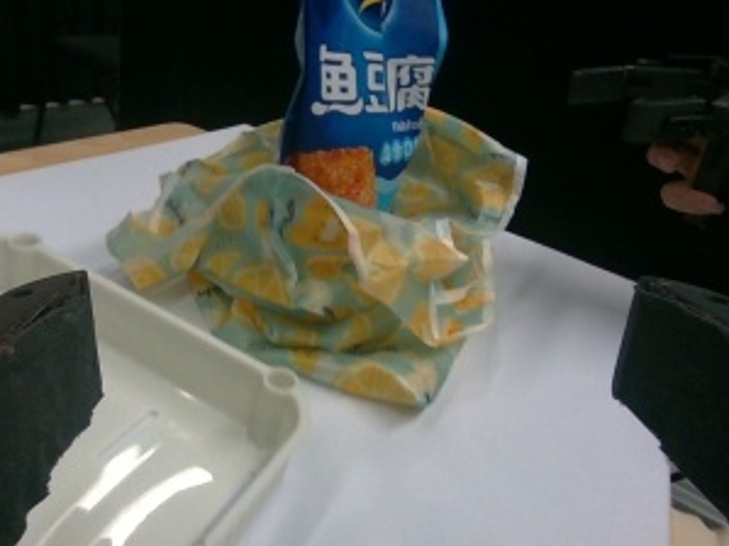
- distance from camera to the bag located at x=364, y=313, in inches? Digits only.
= 11.4
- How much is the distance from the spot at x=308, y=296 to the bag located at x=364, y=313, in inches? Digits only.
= 1.3
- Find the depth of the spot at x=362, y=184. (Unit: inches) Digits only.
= 13.6
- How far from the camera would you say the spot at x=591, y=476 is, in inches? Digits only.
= 11.5
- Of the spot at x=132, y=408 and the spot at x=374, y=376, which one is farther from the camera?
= spot at x=374, y=376
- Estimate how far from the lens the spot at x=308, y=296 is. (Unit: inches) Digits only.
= 10.9
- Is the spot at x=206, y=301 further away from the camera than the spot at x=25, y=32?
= No
